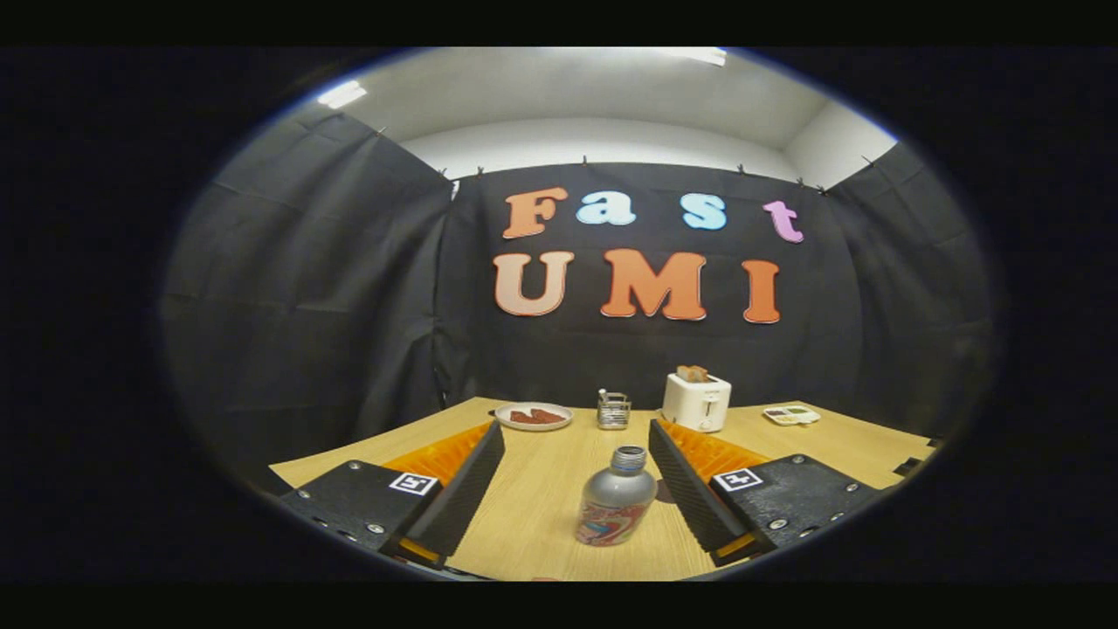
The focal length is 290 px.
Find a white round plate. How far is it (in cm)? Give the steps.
Location: (502, 413)
Endpoints: (495, 416), (572, 416)
Size in the image = 572 − 495 = 77 px
Real size ≈ 20.6 cm
Depth = focal length × real size / size in the image = 290 × 20.6 / 77 = 77.6 cm
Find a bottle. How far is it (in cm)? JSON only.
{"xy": [618, 492], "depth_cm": 20.2}
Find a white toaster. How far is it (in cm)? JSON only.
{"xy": [696, 400], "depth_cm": 56.1}
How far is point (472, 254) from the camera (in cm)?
96.1
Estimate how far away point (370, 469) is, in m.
0.07
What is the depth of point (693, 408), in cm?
56.0
